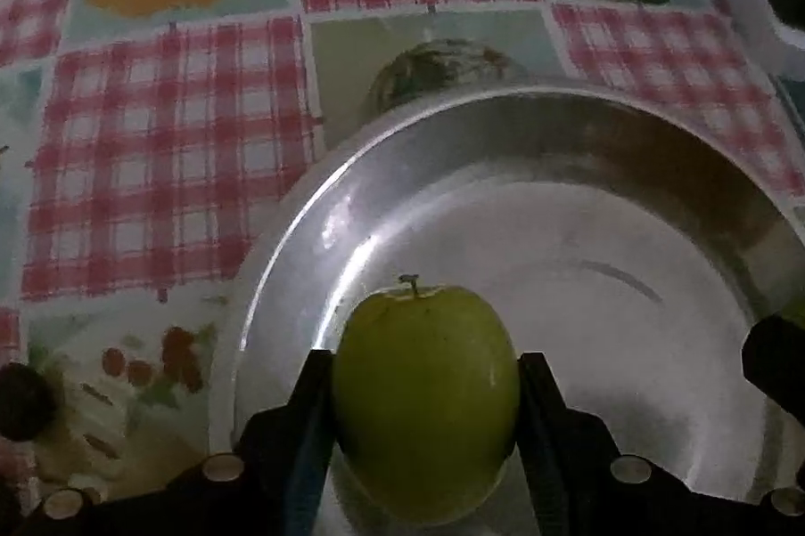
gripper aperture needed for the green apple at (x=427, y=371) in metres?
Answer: About 0.035 metres across.
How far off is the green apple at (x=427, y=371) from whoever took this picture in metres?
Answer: I'd say 0.094 metres.
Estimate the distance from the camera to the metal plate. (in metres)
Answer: The depth is 0.208 metres.
